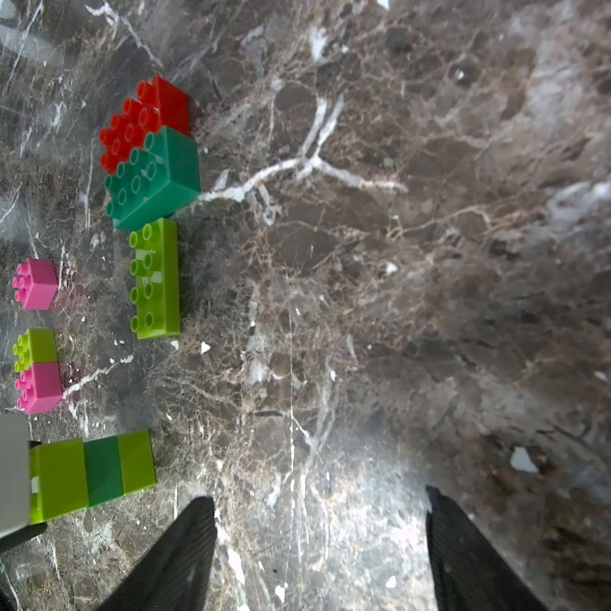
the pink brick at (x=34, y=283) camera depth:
30.3 cm
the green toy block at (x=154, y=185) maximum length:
6.7 cm
